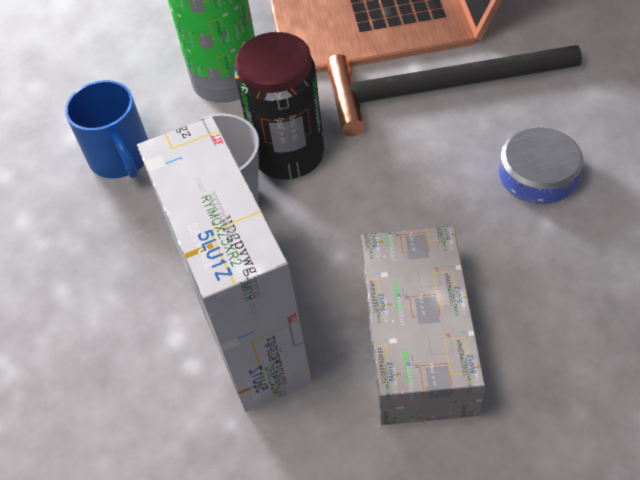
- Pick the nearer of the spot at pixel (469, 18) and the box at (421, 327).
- The box at (421, 327)
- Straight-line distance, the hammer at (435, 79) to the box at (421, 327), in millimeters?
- 356 mm
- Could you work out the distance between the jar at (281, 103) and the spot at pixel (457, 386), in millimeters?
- 326 mm
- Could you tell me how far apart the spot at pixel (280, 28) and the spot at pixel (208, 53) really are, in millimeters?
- 149 mm
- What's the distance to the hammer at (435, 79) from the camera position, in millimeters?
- 978 mm
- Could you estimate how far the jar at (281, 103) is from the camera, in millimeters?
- 833 mm
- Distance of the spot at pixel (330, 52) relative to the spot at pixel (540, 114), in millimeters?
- 265 mm
